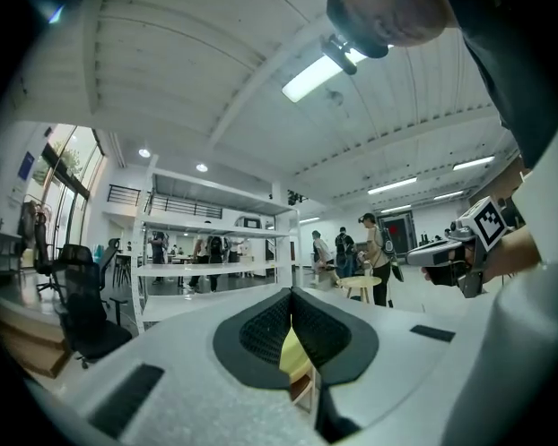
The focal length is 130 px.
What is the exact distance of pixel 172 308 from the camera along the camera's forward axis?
0.98 meters

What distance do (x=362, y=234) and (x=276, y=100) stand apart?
5.00m

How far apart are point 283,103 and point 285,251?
2285 mm

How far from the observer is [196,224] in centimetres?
113.2

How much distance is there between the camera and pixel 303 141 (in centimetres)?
201.5

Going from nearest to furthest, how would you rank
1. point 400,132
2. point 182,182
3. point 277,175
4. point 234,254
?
point 182,182 → point 400,132 → point 277,175 → point 234,254

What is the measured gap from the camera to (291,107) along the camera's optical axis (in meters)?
1.42

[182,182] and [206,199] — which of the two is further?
[206,199]

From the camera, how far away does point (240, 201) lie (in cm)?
175.5

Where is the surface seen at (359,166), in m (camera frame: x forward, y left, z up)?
(2.591, -1.765, 1.268)

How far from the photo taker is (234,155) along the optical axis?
6.998 feet

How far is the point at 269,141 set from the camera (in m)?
2.04

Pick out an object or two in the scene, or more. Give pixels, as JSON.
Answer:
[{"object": "yellow cloth", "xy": [293, 350]}]

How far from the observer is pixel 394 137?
1.53 m

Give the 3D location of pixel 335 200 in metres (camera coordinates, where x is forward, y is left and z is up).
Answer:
(4.302, -1.876, 0.771)

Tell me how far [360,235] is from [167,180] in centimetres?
559.3

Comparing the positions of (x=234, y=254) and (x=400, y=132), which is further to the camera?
(x=234, y=254)

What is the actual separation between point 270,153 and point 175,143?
1.56 meters
